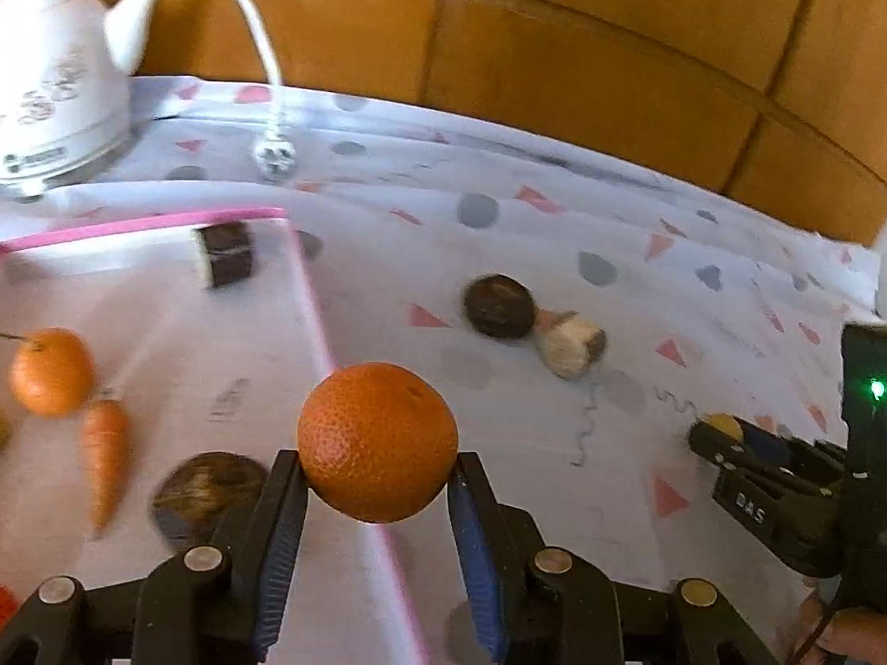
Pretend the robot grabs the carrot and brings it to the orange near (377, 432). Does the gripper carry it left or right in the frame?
right

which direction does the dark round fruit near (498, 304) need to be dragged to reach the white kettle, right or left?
left

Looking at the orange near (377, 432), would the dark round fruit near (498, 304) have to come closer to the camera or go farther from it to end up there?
closer

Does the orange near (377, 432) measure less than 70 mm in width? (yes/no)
yes

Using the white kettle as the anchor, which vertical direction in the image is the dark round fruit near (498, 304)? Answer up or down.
down

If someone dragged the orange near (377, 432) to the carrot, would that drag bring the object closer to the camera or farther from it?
farther

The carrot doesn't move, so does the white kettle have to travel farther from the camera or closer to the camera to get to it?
closer

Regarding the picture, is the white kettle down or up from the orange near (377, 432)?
up

